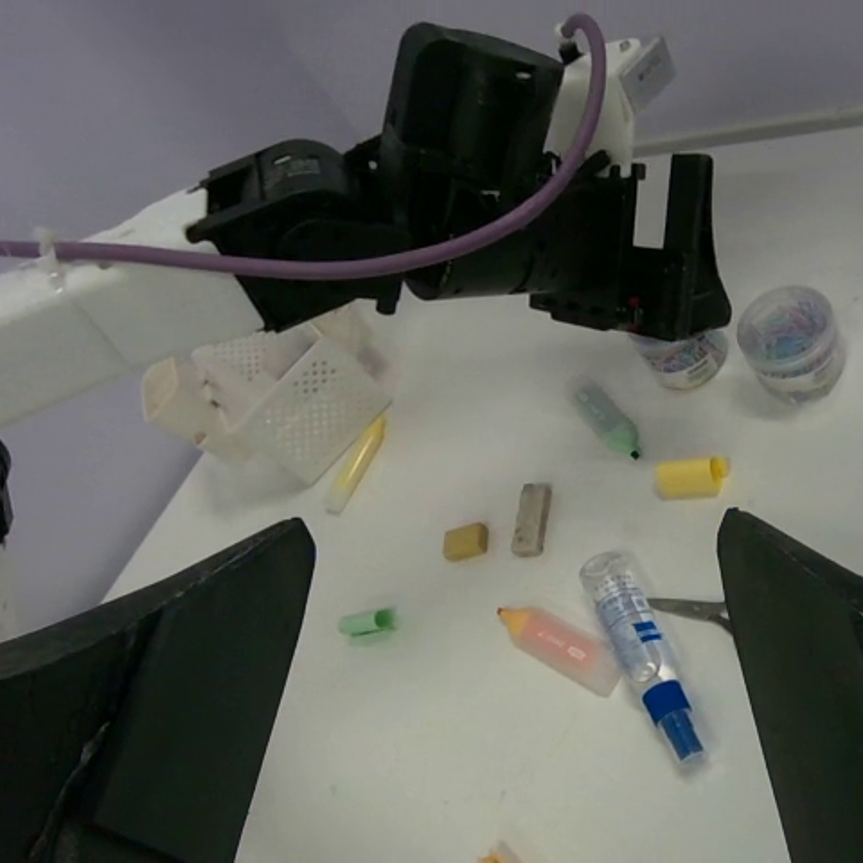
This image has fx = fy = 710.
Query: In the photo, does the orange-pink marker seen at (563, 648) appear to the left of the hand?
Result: nope
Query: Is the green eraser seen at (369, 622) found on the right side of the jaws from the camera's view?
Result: nope
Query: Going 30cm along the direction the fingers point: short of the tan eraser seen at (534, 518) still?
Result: nope
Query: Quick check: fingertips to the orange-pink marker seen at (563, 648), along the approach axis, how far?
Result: approx. 10.3cm
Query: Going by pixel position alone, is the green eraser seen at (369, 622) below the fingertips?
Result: yep
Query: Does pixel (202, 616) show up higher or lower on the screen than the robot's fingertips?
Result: lower
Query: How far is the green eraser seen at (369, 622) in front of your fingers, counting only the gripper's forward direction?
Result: approx. 15.3cm
